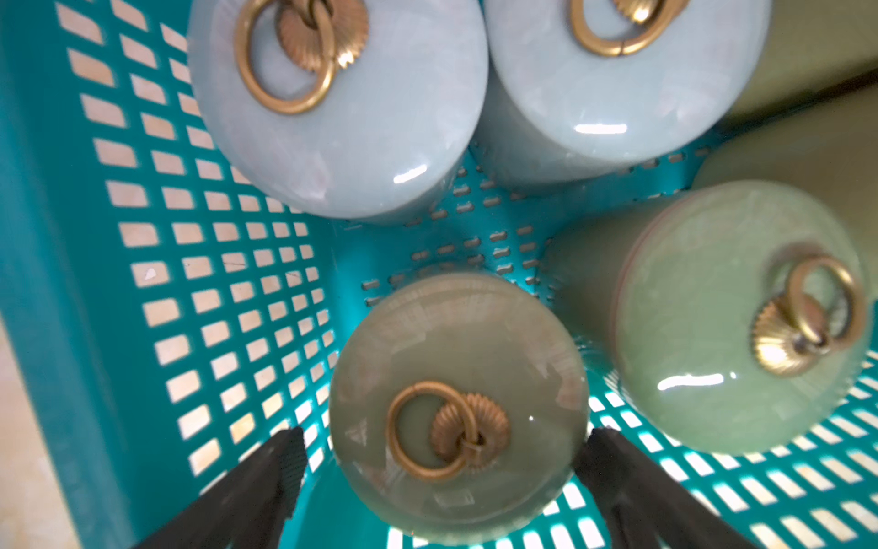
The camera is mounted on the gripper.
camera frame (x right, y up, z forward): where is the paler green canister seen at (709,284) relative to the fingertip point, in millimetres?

73, 47, -10

